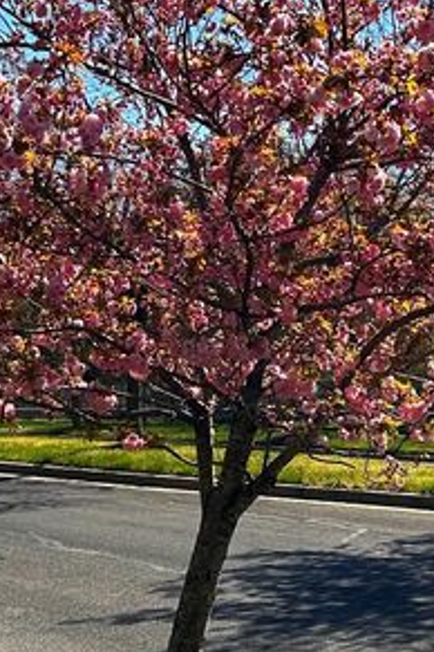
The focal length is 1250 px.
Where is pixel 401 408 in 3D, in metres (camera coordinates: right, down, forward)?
(0.71, 0.32, 4.82)

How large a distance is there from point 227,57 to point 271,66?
0.28 meters

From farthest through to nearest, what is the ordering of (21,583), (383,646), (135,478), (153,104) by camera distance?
(135,478) > (21,583) > (383,646) > (153,104)

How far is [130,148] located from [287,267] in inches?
38.1

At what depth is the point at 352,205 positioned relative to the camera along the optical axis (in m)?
4.83

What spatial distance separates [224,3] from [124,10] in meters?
0.39

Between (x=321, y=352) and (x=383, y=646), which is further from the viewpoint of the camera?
(x=383, y=646)

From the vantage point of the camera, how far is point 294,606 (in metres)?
10.6

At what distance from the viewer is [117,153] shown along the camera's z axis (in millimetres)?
5038

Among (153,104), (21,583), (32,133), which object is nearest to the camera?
(32,133)

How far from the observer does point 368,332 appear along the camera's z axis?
5066 millimetres

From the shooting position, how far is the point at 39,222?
4762 mm

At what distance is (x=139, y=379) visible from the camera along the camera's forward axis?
4979 millimetres

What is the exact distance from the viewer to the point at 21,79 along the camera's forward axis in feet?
15.0

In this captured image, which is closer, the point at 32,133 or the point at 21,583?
the point at 32,133

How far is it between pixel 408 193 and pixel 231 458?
1331mm

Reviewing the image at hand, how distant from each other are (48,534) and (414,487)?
18.5ft

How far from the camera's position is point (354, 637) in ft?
31.0

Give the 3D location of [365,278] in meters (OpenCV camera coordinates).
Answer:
(0.55, -0.18, 4.61)

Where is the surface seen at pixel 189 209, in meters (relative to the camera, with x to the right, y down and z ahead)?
(-0.11, -0.45, 4.84)

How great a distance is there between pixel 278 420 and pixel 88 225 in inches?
41.5

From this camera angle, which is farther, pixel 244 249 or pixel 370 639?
pixel 370 639

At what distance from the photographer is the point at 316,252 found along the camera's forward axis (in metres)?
4.82
